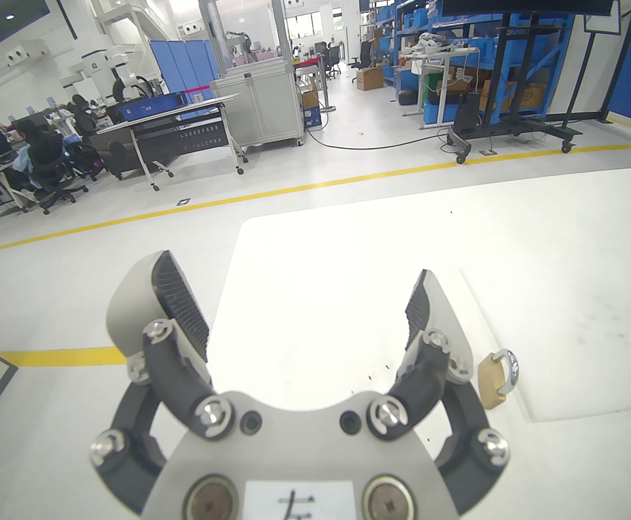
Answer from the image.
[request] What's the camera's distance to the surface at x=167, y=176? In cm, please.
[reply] 317 cm
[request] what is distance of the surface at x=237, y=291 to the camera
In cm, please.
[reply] 38 cm
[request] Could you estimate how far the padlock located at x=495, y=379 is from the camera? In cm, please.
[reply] 21 cm
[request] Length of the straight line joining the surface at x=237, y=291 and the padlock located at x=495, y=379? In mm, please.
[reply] 342 mm
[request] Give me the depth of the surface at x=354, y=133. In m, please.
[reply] 3.15 m
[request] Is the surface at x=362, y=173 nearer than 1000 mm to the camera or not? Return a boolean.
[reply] false
